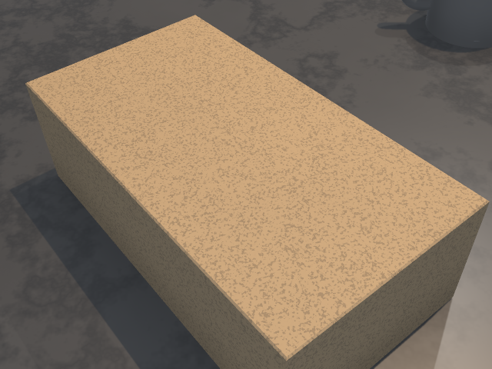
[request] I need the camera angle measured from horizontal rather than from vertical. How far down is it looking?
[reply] 44 degrees
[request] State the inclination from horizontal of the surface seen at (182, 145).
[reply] 0 degrees
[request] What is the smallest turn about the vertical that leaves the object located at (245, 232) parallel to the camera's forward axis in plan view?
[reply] 37 degrees
